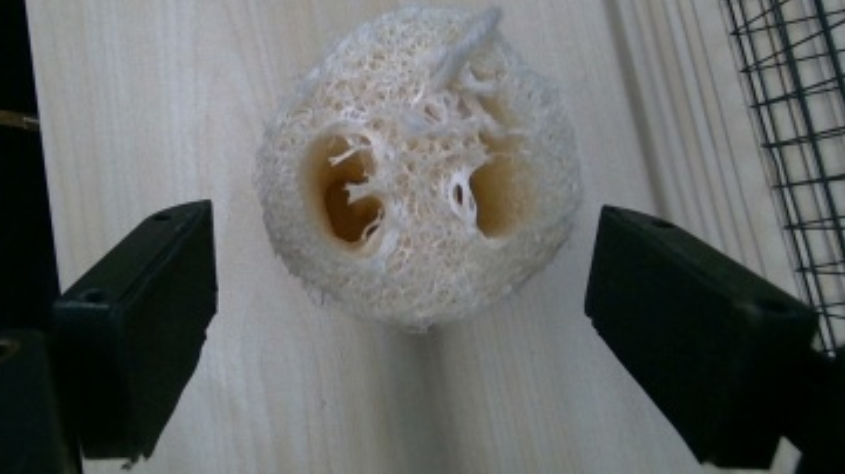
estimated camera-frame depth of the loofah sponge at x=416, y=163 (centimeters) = 10
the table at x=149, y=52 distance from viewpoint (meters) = 0.19
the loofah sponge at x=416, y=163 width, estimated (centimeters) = 6
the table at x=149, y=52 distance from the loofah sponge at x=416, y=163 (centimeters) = 13
